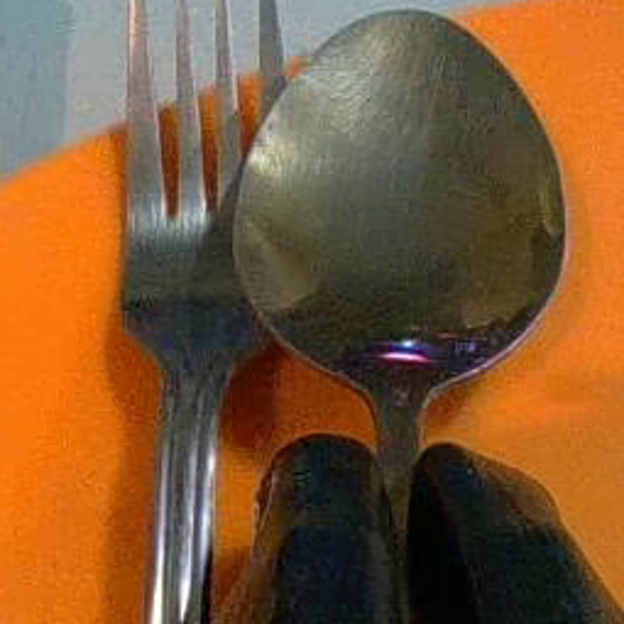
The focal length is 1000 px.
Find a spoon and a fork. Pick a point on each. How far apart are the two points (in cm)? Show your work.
Spoon: at (400, 214), depth ≈ 11.7 cm
Fork: at (189, 312), depth ≈ 12.0 cm
Difference across the image ≈ 2.7 cm
Depth difference = 12.0 - 11.7 = 0.3 cm
Straight-line distance = sqrt(difference across the image^2 + depth difference^2) = sqrt(2.7^2 + 0.3^2) = 2.7 cm
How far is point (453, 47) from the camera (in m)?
0.12
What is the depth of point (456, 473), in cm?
9.1
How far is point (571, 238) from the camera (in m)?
0.12
